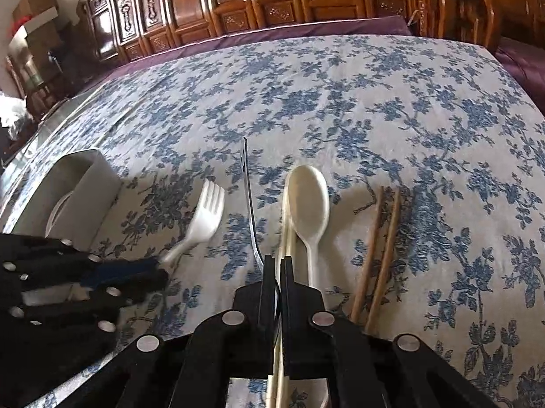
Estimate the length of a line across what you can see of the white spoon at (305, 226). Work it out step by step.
Real size ≈ 2.6 cm
Opposite edges: (293, 228), (327, 224)
Apparent size = √((327 − 293)² + (228 − 224)²) = 34 px
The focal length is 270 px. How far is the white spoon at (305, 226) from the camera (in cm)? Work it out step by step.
Depth = focal length × real size ÷ apparent size = 270 × 2.6 ÷ 34 = 20.6 cm
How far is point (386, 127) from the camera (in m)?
0.264
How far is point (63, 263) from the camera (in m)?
0.130
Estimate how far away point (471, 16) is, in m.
0.485
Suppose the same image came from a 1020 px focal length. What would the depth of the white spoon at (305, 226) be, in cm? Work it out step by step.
Depth = focal length × real size ÷ apparent size = 1020 × 2.6 ÷ 34 = 78.0 cm
